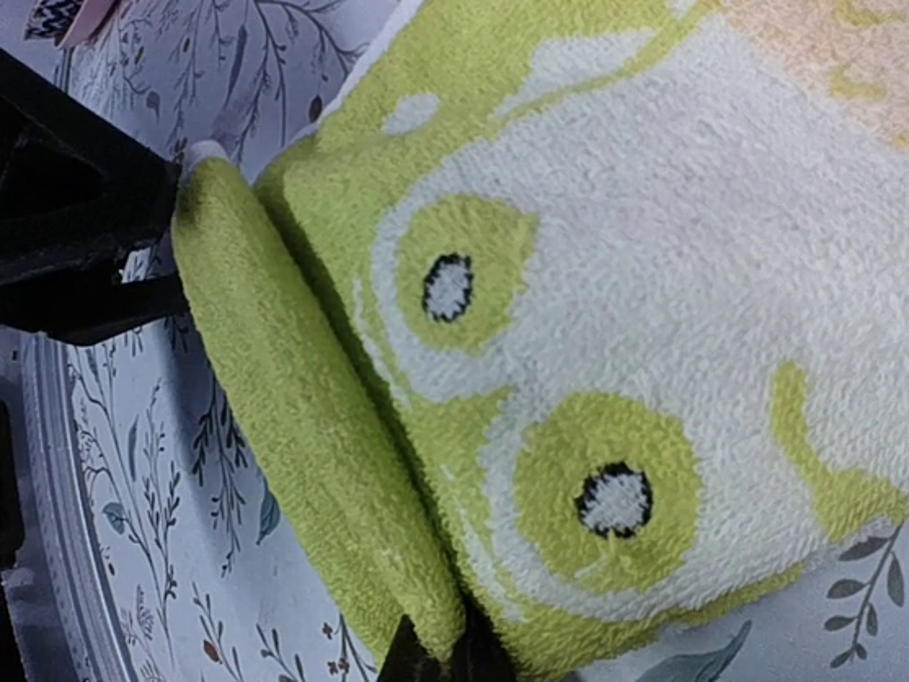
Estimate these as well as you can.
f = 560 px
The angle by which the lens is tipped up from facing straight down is 37°.
